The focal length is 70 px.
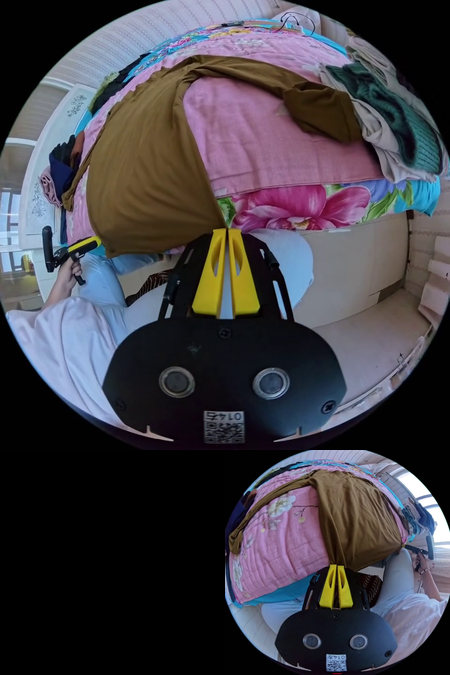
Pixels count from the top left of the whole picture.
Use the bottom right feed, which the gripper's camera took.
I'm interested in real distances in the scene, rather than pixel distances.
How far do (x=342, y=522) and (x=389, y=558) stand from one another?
42.1cm

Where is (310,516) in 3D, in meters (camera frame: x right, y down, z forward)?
(-0.076, -0.133, 0.142)

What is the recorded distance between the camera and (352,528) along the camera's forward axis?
0.563 feet

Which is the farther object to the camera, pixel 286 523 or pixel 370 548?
pixel 370 548

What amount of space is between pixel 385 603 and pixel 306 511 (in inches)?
17.78

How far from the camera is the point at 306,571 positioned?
16.2 cm

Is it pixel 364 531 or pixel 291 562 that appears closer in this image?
pixel 291 562

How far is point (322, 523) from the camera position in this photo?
148mm

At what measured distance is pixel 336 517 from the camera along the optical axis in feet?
0.51

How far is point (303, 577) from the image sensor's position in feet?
0.54

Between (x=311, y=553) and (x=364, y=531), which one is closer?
(x=311, y=553)

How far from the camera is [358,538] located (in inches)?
7.17

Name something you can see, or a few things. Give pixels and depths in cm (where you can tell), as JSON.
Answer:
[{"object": "pink flowered quilt", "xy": [279, 548]}, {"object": "coffee long sleeve", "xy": [356, 513], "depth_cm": 17.5}]

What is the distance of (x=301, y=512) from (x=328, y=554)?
14.9cm

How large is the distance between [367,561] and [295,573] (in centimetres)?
23.5

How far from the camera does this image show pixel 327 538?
156 mm

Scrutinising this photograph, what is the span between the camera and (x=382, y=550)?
0.759 feet

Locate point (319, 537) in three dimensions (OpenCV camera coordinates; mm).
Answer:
(-47, -69, 154)
